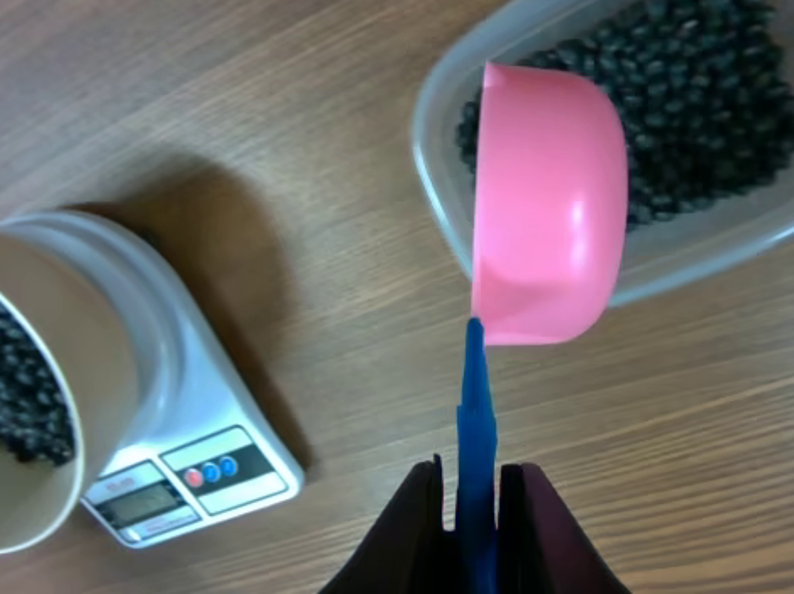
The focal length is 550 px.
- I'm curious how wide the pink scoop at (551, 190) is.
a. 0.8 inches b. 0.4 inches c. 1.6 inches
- c
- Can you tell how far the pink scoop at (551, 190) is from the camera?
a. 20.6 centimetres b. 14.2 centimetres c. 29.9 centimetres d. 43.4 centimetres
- b
